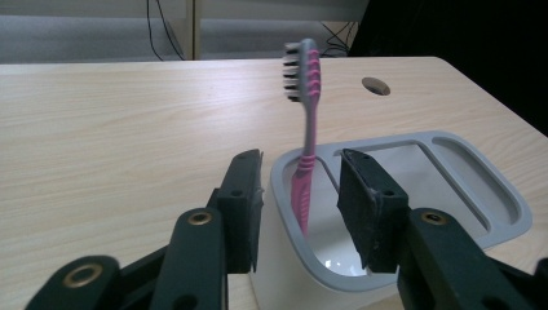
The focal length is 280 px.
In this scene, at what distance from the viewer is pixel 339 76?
44.3cm

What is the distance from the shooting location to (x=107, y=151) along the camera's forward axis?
260mm

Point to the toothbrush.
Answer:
[309,123]

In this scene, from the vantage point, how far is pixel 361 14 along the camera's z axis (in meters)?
1.704

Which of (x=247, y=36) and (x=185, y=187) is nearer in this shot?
(x=185, y=187)

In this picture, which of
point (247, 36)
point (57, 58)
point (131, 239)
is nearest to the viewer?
point (131, 239)

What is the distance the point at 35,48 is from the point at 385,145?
1685 mm

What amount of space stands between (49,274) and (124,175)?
0.089 m

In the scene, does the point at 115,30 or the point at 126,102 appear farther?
the point at 115,30

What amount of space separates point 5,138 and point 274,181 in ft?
0.862

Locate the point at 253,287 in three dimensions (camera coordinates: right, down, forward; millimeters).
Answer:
(-15, 96, 203)

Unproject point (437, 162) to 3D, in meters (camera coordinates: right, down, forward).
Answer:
(0.103, 0.004, 0.176)

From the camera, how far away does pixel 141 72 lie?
0.347 m

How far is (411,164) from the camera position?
0.204 m

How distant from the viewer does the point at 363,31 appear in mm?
1452

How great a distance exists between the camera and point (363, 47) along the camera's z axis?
1.474 meters

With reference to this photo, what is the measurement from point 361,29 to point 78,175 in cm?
153.6

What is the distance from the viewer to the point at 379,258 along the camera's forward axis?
7.9 cm
